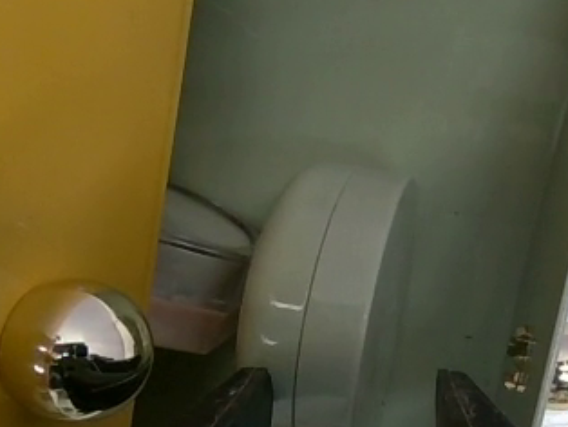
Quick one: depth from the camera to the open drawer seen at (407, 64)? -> 21.7 cm
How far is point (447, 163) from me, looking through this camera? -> 21.4 cm
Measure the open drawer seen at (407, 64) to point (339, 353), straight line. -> 10.2 cm
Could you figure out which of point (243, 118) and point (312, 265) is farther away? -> point (243, 118)
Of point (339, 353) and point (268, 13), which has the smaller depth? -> point (339, 353)
